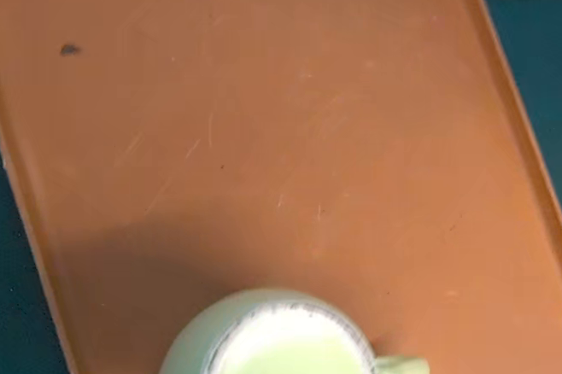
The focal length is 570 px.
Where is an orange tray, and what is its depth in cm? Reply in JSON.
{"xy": [254, 98], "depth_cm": 30.1}
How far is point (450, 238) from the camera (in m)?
0.326
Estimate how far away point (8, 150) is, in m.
0.254
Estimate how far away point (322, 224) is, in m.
0.301
